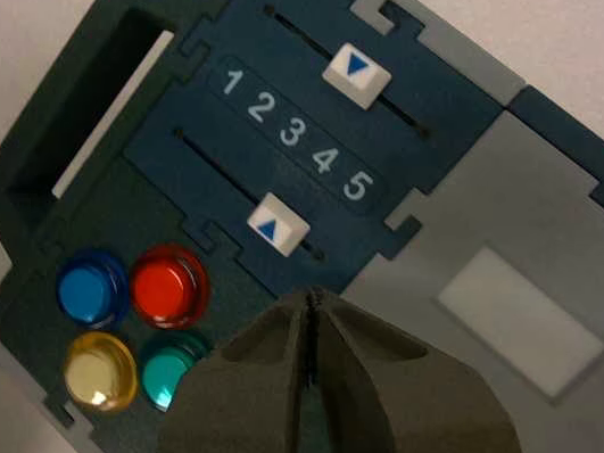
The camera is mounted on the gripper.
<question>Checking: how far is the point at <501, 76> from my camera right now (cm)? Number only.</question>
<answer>15.6</answer>
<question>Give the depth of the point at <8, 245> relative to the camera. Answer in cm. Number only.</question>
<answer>19.6</answer>
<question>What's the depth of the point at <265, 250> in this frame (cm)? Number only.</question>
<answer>17.4</answer>
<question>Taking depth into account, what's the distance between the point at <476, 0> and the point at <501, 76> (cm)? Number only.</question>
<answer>10.2</answer>
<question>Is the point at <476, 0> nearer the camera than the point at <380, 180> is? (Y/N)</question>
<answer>N</answer>
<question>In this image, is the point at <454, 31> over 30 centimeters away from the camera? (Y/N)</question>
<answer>N</answer>
